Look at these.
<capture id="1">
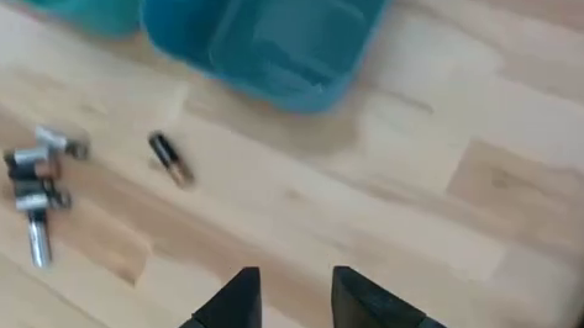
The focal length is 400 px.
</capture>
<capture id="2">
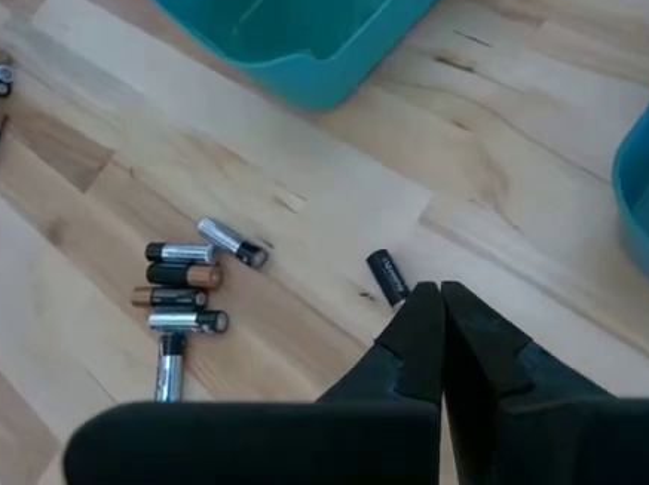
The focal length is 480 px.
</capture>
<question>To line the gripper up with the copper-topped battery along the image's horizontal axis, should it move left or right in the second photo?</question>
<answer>left</answer>
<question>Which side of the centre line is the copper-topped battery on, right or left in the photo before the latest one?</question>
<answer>left</answer>
